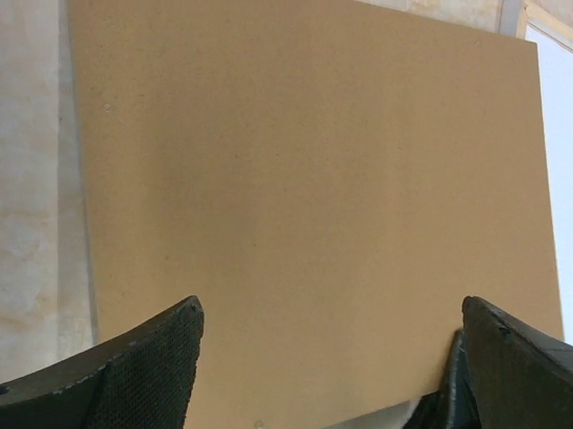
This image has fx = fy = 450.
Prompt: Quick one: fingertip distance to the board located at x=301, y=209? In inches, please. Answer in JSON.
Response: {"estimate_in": 6.5}

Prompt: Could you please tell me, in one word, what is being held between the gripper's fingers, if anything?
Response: Nothing

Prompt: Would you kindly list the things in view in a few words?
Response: Brown board, white panel, black gripper fingers, beige surface

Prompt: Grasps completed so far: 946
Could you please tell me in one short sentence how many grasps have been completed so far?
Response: So far, 946 grasps have been completed.

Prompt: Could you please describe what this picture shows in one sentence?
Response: A large, flat brown board lies in front of two open black gripper fingers, with a pale beige surface behind it and part of a white panel at the right.

